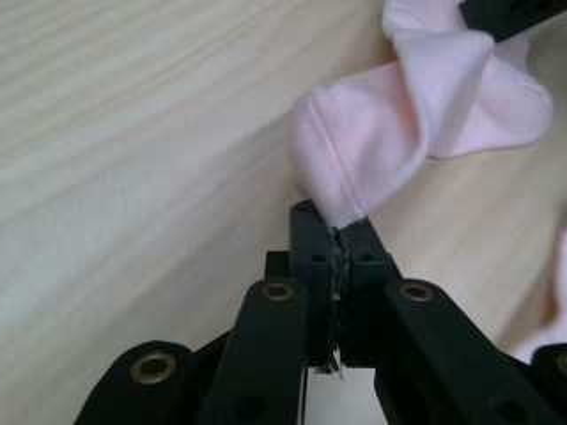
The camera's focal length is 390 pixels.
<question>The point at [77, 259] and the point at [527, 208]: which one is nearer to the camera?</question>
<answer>The point at [77, 259] is nearer the lens.</answer>
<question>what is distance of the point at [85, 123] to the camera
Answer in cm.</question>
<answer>Around 13.1 centimetres.</answer>
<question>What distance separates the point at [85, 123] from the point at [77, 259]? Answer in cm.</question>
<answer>They're about 4.7 centimetres apart.</answer>
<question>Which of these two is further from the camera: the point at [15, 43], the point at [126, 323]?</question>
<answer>The point at [15, 43] lies farther out.</answer>
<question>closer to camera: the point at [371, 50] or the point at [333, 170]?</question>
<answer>Closer: the point at [333, 170]</answer>
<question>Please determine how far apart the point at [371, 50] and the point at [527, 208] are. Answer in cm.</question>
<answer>9.6 centimetres</answer>
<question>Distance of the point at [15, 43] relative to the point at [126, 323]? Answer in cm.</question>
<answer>Roughly 10.5 centimetres in a straight line.</answer>
